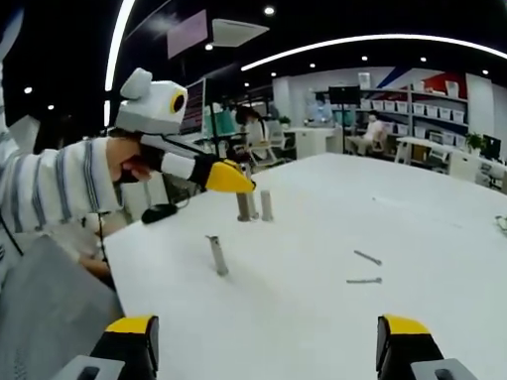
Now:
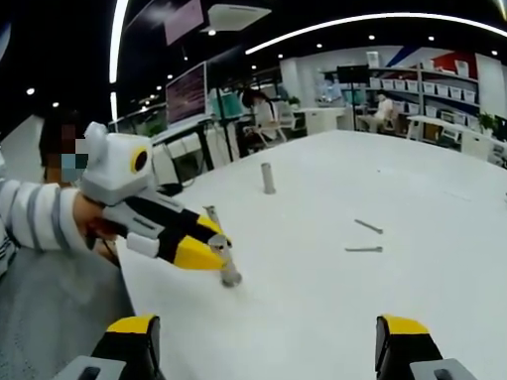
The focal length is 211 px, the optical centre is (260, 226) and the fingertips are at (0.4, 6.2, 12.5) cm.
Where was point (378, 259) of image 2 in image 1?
[377, 289]
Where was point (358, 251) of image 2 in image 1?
[358, 283]
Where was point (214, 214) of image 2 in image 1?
[218, 244]
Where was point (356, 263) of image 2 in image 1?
[355, 293]
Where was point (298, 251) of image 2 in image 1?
[299, 283]
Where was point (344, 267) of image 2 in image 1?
[344, 297]
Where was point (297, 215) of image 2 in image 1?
[296, 246]
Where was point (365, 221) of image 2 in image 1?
[364, 253]
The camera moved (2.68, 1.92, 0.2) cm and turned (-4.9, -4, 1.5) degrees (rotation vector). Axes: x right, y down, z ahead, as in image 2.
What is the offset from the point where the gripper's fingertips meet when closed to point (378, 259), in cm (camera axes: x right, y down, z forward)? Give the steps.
Same point in image 1: (377, 289)
Lens distortion: too large to triangulate
Depth by eye: about 23.8 cm
Right of the camera: about 15.1 cm
Down from the camera: about 4.2 cm
Offset = (right, down, depth) - fingertips = (15.1, 4.2, 23.8) - (0.4, 6.2, 12.5) = (14.7, -2.0, 11.3) cm
Between the fingers? no
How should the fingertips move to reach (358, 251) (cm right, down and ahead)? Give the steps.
Same point in image 1: (358, 283)
Lens distortion: too large to triangulate
Depth by eye: about 25.8 cm
Right of the camera: about 13.0 cm
Down from the camera: about 3.3 cm
Offset = (right, down, depth) - fingertips = (13.0, 3.3, 25.8) - (0.4, 6.2, 12.5) = (12.6, -2.9, 13.3) cm
Between the fingers? no
